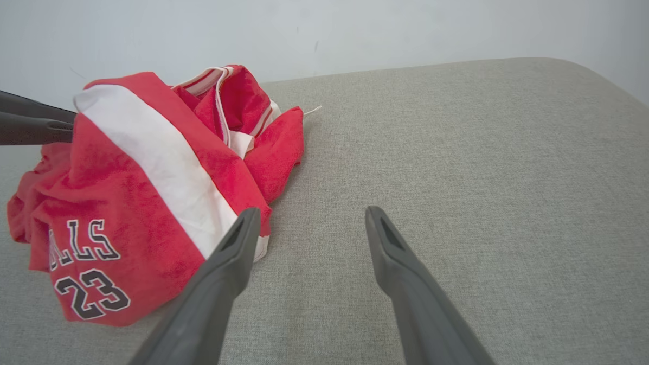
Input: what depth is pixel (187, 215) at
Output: About 160 mm from the camera.
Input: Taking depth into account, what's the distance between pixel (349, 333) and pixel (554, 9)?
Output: They're about 655 mm apart.
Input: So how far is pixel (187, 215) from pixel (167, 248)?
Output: roughly 22 mm
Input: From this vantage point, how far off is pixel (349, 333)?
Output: Around 167 mm.
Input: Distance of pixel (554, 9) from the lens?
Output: Estimated at 473 mm.
